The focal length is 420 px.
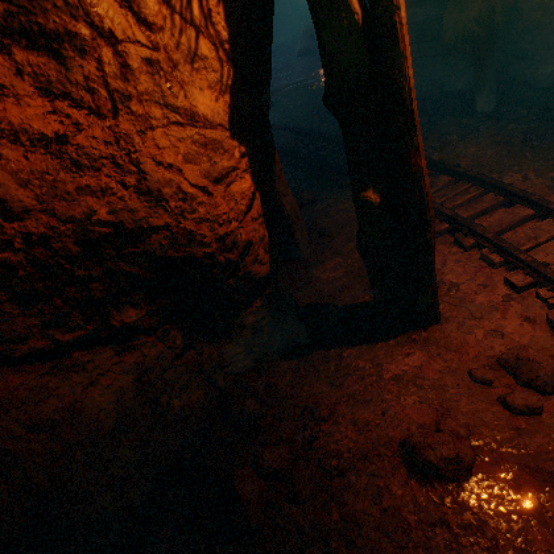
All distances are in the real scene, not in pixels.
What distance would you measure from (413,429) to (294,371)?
128 centimetres

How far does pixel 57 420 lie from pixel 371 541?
85.2 inches

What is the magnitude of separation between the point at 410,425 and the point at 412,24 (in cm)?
723

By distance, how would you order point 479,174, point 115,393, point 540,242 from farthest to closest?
point 479,174, point 540,242, point 115,393

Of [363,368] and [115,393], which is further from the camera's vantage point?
[363,368]

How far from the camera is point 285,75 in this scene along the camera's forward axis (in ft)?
42.3

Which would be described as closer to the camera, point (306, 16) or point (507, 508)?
point (507, 508)

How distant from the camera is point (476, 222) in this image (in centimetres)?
493

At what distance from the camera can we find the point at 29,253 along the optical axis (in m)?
2.22

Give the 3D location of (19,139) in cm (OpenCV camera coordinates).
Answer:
(-123, -66, 198)

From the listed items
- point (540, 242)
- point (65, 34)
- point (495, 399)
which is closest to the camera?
point (65, 34)

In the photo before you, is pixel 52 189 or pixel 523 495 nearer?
pixel 52 189

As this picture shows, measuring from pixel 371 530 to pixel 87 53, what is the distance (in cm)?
313

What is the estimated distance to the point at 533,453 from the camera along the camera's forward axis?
2.82 metres

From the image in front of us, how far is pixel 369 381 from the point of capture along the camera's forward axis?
363cm

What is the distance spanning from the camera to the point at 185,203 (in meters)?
2.59

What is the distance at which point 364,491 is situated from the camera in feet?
9.24

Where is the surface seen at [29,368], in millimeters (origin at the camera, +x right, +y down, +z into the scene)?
(-1534, 569, 2540)

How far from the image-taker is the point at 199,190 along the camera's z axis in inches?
103

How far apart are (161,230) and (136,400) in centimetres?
140

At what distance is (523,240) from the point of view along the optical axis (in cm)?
428

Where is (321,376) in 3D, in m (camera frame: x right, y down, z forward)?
(0.40, 0.92, 3.90)

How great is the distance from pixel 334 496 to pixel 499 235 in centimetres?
324
